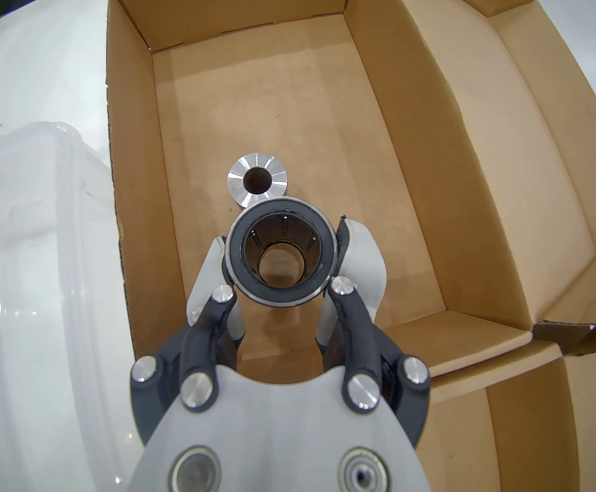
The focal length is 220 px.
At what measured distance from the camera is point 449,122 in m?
0.135

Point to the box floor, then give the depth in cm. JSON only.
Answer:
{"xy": [280, 93], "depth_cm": 20.2}

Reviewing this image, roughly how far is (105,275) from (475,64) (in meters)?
0.342

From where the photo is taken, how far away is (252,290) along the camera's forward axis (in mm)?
99

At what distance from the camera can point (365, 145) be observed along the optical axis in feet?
0.636

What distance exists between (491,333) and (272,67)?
26.8cm

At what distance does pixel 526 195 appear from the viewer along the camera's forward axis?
13.3 cm

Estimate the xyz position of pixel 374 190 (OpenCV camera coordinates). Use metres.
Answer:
(0.069, -0.038, 0.187)

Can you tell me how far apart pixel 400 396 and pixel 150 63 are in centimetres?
30.6

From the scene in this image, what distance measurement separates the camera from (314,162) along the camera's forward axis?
19.1 centimetres

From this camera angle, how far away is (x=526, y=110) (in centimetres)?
18.8

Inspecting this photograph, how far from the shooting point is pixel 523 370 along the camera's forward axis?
104 millimetres

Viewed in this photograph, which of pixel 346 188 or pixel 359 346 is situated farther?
pixel 346 188

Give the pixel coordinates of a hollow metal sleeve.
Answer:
[321,251]

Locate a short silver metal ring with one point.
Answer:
(275, 175)

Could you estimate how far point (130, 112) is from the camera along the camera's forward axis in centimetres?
15.4

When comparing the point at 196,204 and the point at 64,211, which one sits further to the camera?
the point at 196,204

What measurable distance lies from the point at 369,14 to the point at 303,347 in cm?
28.3

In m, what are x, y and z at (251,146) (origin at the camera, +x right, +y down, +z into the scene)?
(-0.036, -0.077, 0.194)

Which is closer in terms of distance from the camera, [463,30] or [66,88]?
[463,30]
